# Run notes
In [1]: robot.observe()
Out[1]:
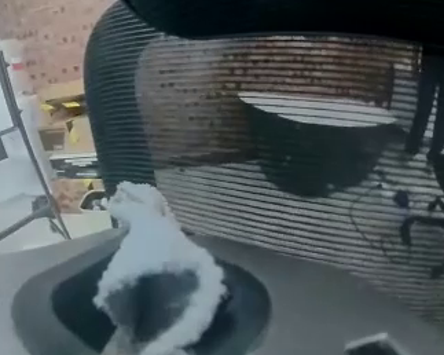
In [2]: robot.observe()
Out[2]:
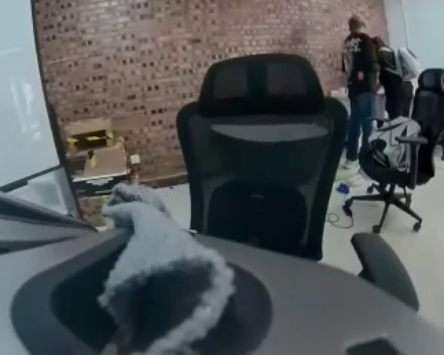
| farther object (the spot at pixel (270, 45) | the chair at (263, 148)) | the spot at pixel (270, 45) |
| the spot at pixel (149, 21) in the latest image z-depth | 145.3 centimeters |
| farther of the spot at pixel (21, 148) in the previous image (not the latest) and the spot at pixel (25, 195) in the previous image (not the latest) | the spot at pixel (25, 195) in the previous image (not the latest) |
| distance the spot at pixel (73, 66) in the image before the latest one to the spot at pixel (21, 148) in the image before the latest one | 75.7 centimeters |
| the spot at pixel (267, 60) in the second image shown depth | 50.1 centimeters |
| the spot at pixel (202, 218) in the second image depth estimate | 72.0 centimeters |
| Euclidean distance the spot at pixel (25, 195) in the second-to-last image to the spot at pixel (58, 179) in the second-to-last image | 65.6 centimeters |
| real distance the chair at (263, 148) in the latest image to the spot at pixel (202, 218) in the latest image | 30.4 centimeters |
